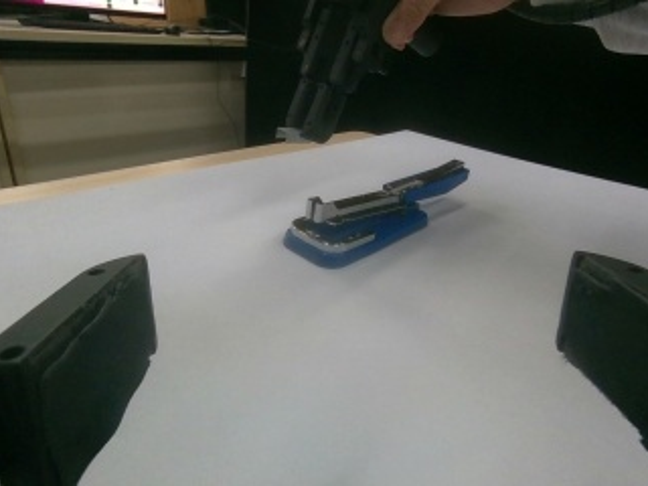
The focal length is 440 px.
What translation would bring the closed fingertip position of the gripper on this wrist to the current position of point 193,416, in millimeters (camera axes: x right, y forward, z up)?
(-63, 75, -68)

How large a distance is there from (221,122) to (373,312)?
168.3cm

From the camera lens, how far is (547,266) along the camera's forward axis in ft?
1.160

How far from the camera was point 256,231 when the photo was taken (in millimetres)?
352

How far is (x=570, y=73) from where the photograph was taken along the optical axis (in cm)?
87.2

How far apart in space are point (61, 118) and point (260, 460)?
1536mm

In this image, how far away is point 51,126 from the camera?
4.485 feet

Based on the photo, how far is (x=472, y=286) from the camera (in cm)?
31.3

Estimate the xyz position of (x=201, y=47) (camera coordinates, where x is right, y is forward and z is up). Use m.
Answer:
(-0.452, 1.600, 0.719)

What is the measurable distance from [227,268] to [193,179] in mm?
175

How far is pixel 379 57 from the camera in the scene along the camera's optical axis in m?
0.312

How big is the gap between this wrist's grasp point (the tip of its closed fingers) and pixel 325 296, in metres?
0.169

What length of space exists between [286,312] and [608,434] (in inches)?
6.71

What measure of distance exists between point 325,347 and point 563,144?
86.4 centimetres

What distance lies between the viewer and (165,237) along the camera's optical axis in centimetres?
32.7

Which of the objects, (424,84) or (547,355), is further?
(424,84)

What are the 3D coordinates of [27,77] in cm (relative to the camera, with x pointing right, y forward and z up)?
(-88.5, 127.6, 49.2)

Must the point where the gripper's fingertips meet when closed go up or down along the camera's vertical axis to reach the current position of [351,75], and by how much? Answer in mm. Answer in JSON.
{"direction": "up", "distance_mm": 127}

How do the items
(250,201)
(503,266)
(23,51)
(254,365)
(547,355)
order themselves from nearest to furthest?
(254,365)
(547,355)
(503,266)
(250,201)
(23,51)

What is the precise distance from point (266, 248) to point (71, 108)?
4.535 ft

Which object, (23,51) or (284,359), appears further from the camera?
(23,51)

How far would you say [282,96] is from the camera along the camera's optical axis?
5.122 feet

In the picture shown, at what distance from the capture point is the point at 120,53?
4.646 feet

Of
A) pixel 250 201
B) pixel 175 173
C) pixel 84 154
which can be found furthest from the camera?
pixel 84 154

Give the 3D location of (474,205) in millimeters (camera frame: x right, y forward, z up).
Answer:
(155, 458, 39)

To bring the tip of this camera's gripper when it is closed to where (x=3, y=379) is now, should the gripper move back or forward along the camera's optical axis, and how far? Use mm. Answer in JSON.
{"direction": "back", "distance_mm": 59}

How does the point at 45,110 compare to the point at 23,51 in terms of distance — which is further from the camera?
the point at 45,110
